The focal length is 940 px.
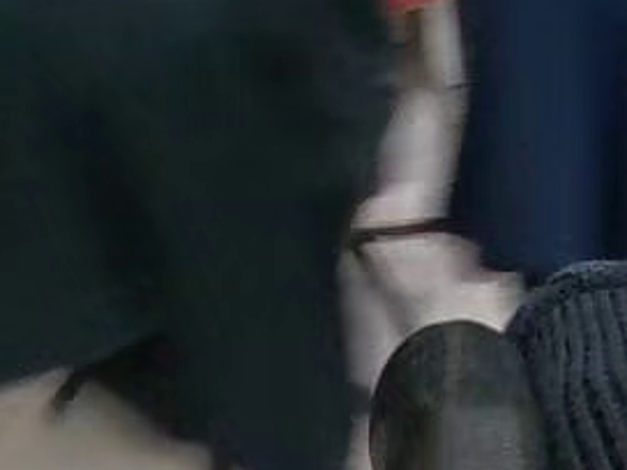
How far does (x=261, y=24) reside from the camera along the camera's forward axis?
309mm

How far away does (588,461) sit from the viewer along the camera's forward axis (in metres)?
0.07

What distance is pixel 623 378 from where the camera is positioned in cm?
7.2

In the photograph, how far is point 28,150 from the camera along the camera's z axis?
308 mm

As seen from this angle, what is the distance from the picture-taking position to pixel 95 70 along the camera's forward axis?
0.30 m

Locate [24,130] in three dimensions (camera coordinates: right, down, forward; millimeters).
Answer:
(-86, -31, 306)

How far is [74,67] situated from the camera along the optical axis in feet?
0.98

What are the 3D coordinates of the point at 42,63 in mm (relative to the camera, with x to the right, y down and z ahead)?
(-79, -50, 299)

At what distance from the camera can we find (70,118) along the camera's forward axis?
303mm

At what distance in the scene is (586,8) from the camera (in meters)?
0.34

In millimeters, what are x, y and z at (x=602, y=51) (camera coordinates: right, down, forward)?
(108, -69, 342)

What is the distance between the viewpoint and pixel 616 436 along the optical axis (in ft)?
0.22
